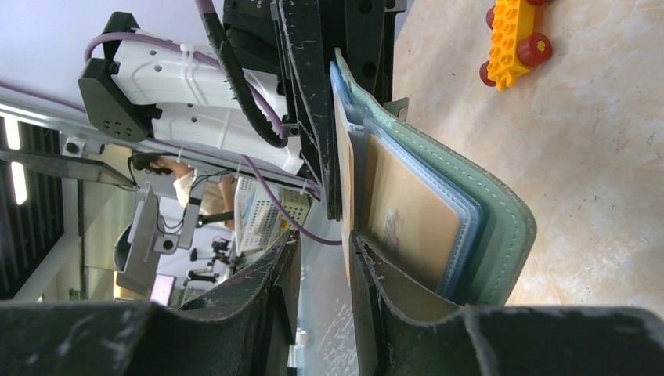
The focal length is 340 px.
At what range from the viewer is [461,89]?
0.415m

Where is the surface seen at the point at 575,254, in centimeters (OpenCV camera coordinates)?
(17.3, 4.6, 23.7)

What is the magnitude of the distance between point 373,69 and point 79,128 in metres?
0.803

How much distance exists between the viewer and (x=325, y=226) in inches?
30.83

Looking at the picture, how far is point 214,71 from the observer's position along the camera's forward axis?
1.122 feet

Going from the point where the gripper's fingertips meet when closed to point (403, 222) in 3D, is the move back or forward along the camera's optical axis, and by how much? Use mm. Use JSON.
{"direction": "back", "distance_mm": 23}

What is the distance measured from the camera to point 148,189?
0.653 metres

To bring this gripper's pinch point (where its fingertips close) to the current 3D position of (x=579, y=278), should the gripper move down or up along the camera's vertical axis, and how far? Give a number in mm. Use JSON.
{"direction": "down", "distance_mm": 40}

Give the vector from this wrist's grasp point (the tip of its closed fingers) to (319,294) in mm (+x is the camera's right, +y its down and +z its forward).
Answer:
(-24, 200, 564)

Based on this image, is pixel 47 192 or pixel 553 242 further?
pixel 47 192

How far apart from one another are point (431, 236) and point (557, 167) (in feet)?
0.721

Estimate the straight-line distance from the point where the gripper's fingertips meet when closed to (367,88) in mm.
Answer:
88

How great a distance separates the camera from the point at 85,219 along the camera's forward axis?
13.658ft

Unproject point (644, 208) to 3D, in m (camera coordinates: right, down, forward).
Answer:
(0.191, 0.011, 0.205)

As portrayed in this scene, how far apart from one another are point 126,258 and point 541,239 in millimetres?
663

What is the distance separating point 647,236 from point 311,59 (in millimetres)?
224

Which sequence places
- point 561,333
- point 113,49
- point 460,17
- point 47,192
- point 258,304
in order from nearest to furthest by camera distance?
point 561,333, point 258,304, point 113,49, point 460,17, point 47,192

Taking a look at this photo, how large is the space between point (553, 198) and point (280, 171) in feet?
2.209

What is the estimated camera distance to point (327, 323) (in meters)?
0.629

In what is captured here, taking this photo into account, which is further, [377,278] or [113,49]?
[113,49]

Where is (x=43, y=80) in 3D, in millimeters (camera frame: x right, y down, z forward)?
(-599, -228, 693)

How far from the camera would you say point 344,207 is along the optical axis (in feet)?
0.600

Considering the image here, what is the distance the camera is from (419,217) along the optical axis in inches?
4.52

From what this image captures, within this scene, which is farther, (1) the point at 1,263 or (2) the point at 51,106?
(1) the point at 1,263

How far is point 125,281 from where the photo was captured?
2.132ft

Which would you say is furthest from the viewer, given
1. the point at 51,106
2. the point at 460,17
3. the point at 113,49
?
the point at 51,106

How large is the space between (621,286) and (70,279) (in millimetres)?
5487
